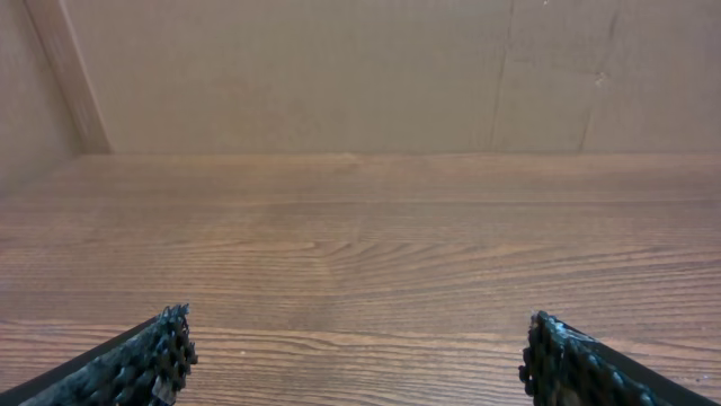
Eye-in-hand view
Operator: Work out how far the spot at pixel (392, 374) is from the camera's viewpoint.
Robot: 26.5 cm
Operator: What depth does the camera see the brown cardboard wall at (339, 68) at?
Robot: 56.0 cm
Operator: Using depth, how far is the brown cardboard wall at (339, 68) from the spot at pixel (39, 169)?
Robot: 52.1 cm
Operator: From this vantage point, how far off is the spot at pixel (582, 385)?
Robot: 7.8 cm
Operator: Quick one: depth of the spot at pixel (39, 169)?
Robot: 59.8 cm
